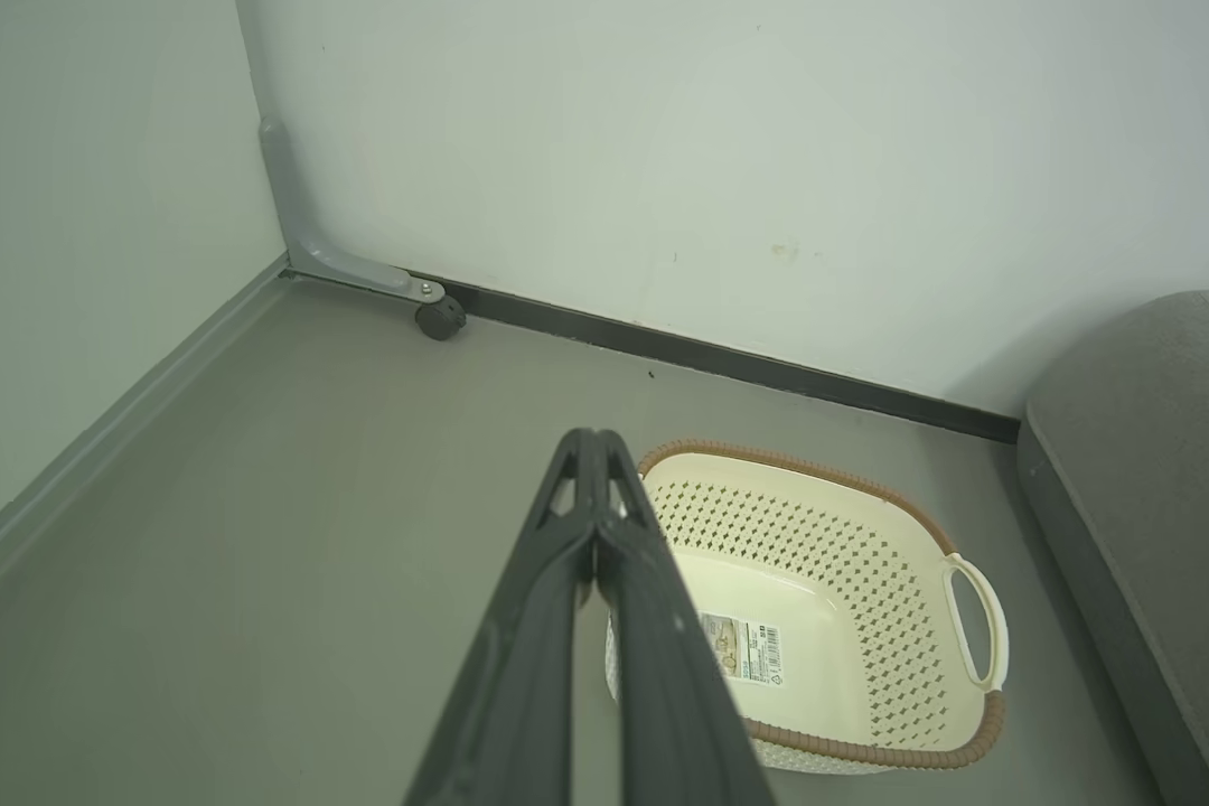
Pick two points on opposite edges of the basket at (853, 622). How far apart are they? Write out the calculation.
True size ≈ 25.2 cm
Edge pixels: (783, 456), (914, 766)
Size in the image = sqrt((914 - 783)^2 + (766 - 456)^2) = 337 px
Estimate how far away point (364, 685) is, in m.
0.450
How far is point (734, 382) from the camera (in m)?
0.794
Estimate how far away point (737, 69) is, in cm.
53.9
